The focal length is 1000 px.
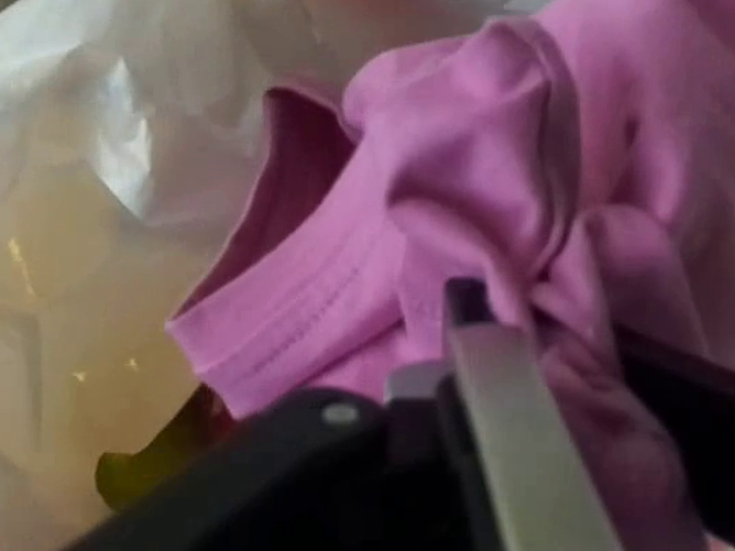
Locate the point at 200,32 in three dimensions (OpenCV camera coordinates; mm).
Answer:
(-46, -66, 268)

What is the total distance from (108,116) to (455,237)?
147 mm

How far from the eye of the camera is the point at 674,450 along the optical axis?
0.124 m

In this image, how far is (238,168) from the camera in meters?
0.275

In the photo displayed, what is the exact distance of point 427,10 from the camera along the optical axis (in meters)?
0.312

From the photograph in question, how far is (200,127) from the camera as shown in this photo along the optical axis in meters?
0.268

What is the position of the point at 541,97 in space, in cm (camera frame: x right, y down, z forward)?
(2.6, -2.6, 14.7)

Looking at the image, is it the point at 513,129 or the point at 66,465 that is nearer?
the point at 513,129

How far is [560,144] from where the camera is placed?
0.485ft

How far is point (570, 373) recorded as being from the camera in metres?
0.137

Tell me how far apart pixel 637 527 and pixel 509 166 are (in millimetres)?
52

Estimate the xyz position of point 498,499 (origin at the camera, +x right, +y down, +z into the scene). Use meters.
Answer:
(0.012, 0.021, 0.097)

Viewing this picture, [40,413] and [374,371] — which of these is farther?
[40,413]

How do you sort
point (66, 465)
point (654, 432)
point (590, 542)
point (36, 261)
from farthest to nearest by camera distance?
point (66, 465) > point (36, 261) > point (654, 432) > point (590, 542)

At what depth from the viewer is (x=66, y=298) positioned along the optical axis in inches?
11.84

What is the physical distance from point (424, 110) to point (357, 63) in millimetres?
179

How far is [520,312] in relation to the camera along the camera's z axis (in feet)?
0.459

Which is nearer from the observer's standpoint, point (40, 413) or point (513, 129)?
point (513, 129)

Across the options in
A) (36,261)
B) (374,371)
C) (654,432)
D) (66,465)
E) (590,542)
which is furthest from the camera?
(66,465)

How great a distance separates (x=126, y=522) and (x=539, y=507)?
39mm

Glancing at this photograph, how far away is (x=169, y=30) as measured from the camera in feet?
0.865

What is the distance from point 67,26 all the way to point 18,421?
123 mm

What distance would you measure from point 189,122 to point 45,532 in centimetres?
14.4
